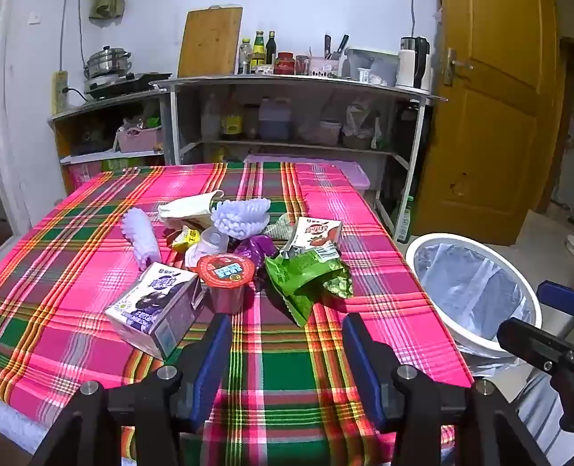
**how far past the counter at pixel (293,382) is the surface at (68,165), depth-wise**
91.4 cm

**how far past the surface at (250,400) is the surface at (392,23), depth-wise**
92.0 cm

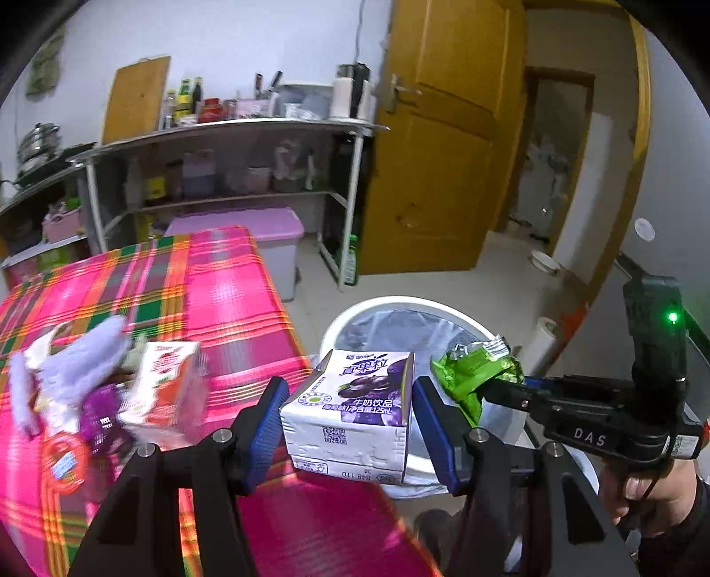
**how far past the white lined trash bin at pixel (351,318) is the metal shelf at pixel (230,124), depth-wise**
33.3 cm

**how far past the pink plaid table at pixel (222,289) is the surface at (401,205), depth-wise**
89.2 cm

